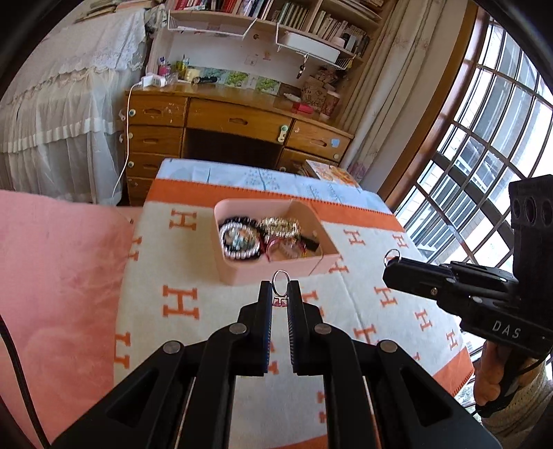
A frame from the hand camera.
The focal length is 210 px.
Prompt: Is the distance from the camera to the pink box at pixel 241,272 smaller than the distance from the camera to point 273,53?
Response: Yes.

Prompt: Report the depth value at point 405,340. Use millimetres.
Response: Looks like 289 mm.

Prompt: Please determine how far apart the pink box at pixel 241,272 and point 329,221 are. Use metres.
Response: Around 0.265 m.

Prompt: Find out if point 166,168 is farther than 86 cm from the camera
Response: No.

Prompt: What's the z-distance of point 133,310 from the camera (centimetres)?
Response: Close to 20.6 cm.

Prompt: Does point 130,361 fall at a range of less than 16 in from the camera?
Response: Yes.

